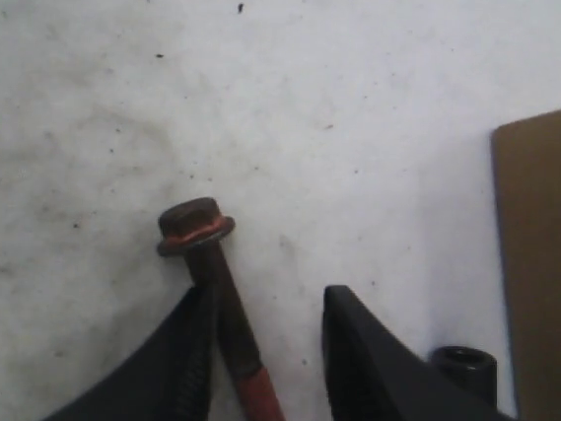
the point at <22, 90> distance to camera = 11.6 cm
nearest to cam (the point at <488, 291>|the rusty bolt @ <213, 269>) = the rusty bolt @ <213, 269>
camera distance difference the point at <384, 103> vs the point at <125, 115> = 2.3 cm
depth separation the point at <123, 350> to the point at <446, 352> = 2.2 cm
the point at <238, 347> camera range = 12.7 cm
